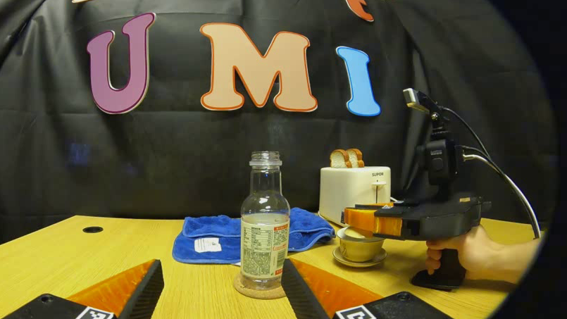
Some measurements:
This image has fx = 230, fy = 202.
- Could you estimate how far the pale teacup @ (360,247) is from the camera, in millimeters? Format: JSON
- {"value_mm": 306}
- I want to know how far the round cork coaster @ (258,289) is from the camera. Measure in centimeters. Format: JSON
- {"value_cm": 25.2}
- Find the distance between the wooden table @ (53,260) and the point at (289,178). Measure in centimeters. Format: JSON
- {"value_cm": 62.1}
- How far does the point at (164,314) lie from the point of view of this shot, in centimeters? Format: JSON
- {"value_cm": 17.3}
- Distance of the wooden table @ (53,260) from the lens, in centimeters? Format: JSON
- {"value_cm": 19.9}
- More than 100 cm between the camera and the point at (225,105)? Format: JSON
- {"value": false}
